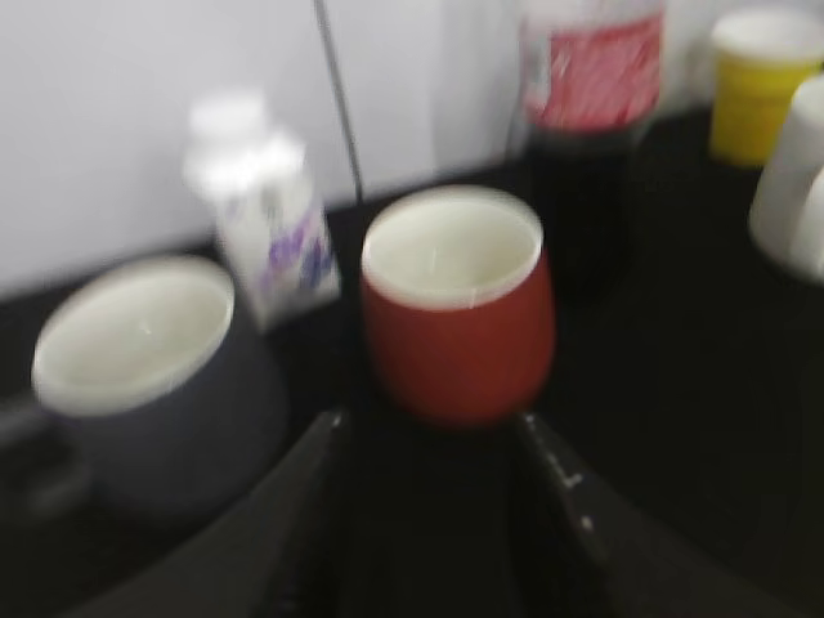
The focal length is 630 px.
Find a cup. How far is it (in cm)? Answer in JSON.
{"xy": [458, 312], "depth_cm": 24.0}
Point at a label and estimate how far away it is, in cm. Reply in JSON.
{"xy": [601, 71], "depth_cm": 25.9}
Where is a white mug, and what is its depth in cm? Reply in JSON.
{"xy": [788, 206], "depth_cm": 31.5}
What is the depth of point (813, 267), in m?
0.305
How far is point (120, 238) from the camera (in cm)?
41.9
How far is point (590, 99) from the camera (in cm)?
26.7
